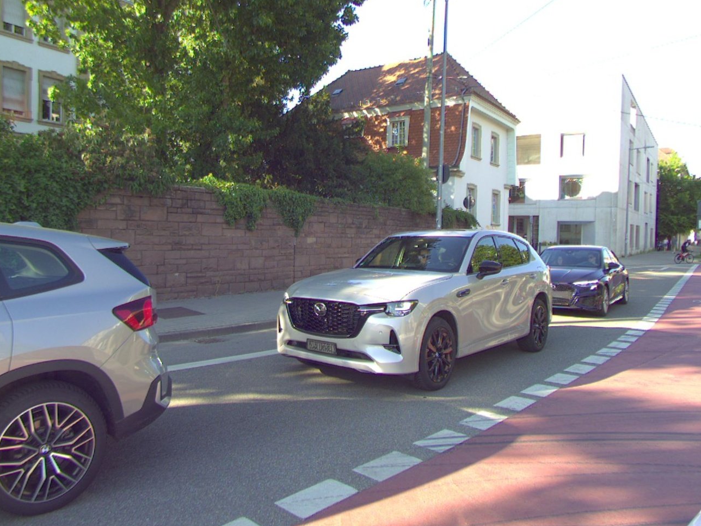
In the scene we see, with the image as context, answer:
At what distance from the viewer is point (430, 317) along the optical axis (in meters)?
5.51

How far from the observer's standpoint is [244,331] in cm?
910

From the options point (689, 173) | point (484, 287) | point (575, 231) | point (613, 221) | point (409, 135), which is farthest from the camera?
point (689, 173)

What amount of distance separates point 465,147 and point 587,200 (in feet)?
75.3

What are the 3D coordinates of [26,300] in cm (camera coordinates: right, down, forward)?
(-182, 21, 286)

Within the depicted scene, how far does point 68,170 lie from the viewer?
9163mm

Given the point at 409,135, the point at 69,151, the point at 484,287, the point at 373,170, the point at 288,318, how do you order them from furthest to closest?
1. the point at 409,135
2. the point at 373,170
3. the point at 69,151
4. the point at 484,287
5. the point at 288,318

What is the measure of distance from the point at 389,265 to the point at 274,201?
763cm

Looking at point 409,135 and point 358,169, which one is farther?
point 409,135

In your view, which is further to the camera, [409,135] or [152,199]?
[409,135]

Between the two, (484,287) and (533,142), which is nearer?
(484,287)

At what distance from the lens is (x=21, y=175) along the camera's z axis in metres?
8.67

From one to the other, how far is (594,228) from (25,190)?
4390 cm

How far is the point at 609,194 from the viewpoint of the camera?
4401 centimetres

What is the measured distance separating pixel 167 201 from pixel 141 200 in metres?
0.61

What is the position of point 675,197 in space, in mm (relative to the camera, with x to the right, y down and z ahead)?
(38558, -7626, 69779)

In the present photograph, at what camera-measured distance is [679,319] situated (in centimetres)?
1119

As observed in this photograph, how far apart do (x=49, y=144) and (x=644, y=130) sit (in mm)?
55417

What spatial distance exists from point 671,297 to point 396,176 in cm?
915

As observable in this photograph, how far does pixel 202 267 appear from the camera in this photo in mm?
11875

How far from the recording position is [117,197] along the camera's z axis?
10.1 m

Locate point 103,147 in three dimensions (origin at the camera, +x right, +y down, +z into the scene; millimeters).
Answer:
(-4841, -2182, 10049)

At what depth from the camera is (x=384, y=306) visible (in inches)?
213
